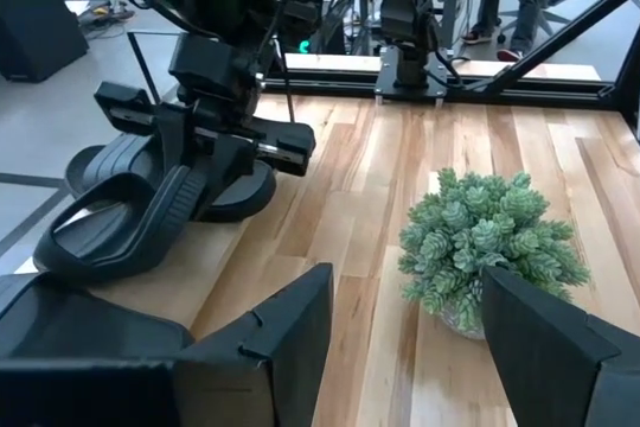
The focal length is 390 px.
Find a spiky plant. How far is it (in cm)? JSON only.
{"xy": [474, 229], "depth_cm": 28.3}
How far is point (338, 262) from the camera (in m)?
0.442
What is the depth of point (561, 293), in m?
0.296
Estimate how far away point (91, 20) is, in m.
3.531
